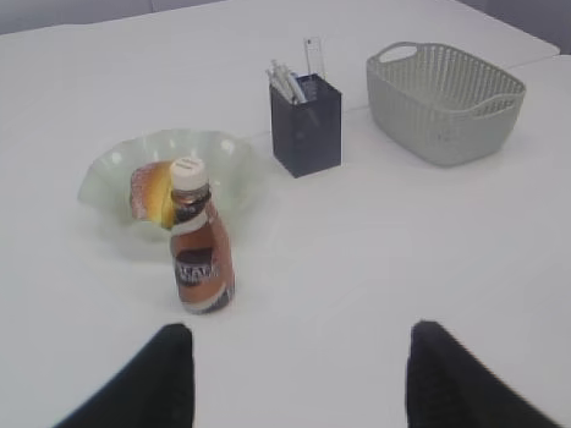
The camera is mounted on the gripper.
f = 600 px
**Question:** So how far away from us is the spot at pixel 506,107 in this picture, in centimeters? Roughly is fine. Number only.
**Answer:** 80

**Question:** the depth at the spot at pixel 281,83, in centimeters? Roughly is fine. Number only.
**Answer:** 76

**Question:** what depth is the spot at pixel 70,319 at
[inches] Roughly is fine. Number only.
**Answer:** 24

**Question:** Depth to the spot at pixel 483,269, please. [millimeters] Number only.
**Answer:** 639

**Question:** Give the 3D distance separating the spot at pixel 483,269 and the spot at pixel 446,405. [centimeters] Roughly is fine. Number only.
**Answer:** 58

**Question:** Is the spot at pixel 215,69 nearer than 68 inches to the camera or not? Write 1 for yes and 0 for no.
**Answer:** 1

